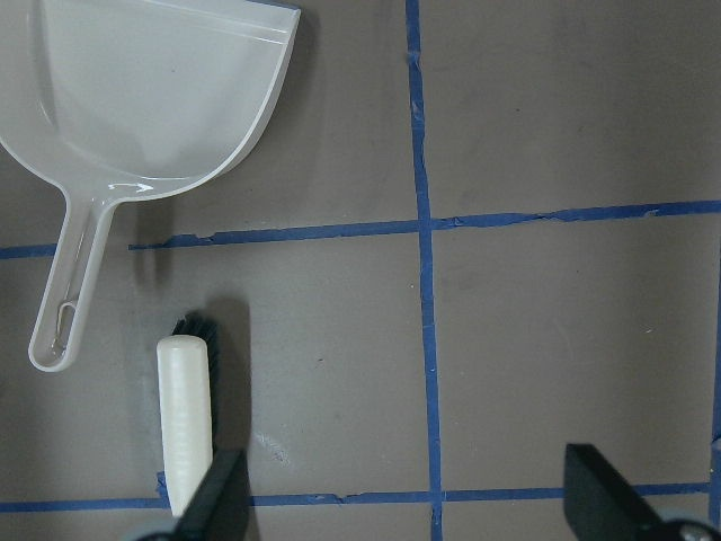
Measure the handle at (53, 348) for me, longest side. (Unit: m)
Roughly 0.122 m.

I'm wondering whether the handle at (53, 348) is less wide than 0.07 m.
yes

